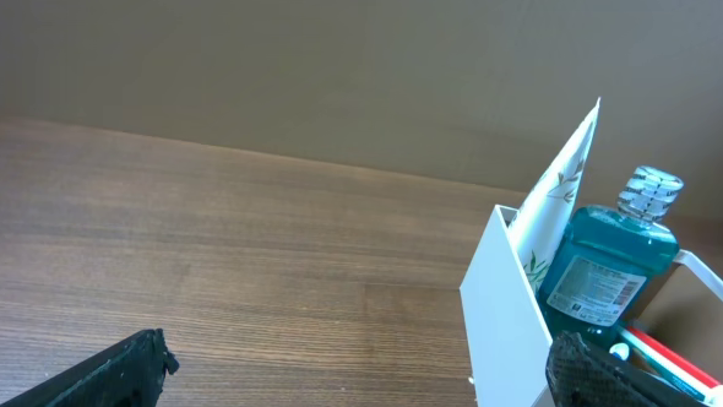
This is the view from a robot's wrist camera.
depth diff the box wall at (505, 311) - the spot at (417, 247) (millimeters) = -185
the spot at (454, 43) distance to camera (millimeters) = 553
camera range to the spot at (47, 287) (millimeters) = 306
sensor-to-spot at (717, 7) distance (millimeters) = 550
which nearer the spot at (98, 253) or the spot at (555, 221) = spot at (555, 221)
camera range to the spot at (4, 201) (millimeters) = 386
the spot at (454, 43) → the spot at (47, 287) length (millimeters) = 533
